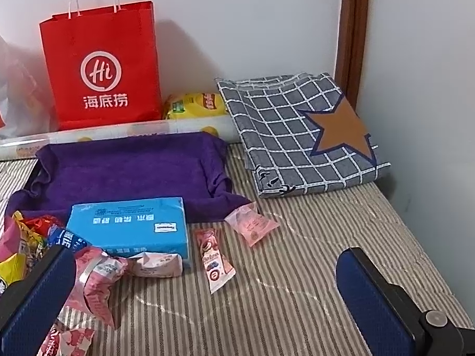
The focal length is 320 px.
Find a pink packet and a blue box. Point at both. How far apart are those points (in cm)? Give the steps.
Pink packet: pixel (244, 218), depth: about 44.4 cm
Blue box: pixel (122, 228), depth: about 37.8 cm
Offset across the image: about 15.6 cm
Depth offset = 44.4 - 37.8 = 6.6 cm
Distance = sqrt(offset across the image^2 + depth offset^2) = sqrt(15.6^2 + 6.6^2) = 16.9 cm
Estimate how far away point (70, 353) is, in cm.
27.1
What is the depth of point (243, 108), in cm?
60.7
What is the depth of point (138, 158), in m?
0.603
